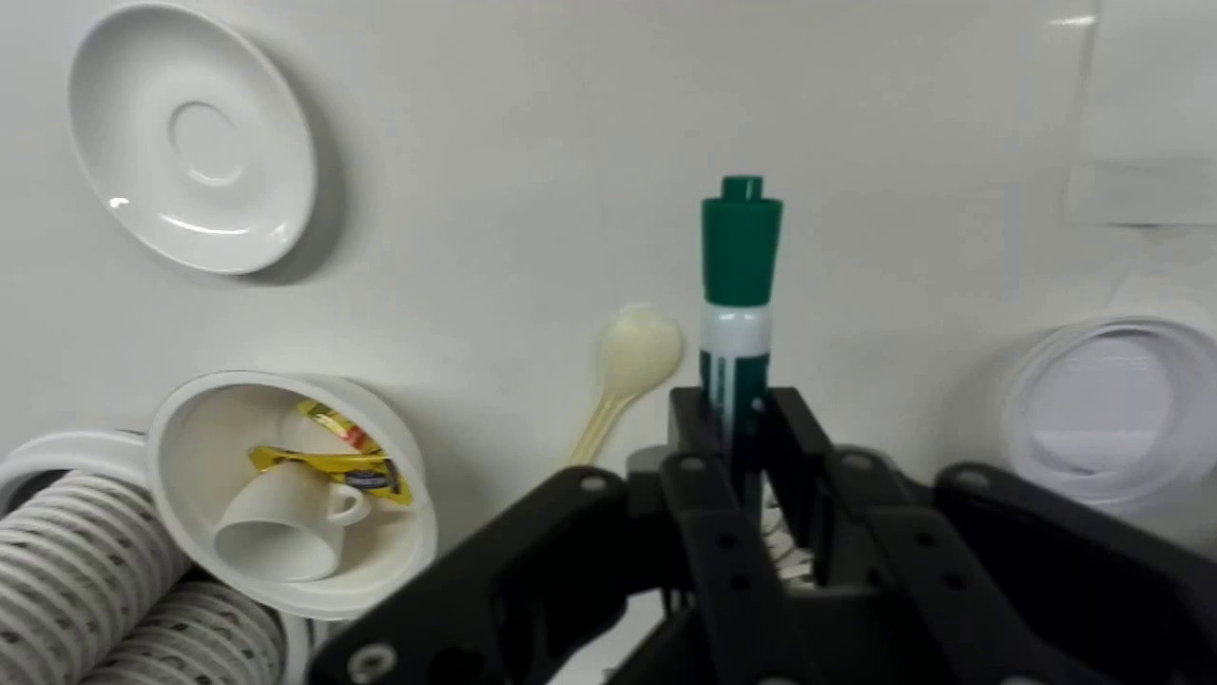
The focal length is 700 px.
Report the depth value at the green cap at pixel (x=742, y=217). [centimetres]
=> The camera sees the green cap at pixel (x=742, y=217) at a depth of 14.8 centimetres.
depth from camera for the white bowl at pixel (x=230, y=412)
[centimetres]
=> The distance from the camera to the white bowl at pixel (x=230, y=412) is 37.2 centimetres.
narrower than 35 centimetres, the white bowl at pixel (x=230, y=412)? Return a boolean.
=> true
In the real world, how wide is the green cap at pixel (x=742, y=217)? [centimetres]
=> A grasp on the green cap at pixel (x=742, y=217) requires a jaw opening of about 1.6 centimetres.
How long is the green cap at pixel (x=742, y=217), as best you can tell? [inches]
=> The estimate for the length of the green cap at pixel (x=742, y=217) is 1.1 inches.
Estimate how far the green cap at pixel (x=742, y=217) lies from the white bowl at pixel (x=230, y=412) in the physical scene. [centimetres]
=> The distance of the white bowl at pixel (x=230, y=412) from the green cap at pixel (x=742, y=217) is about 32.8 centimetres.
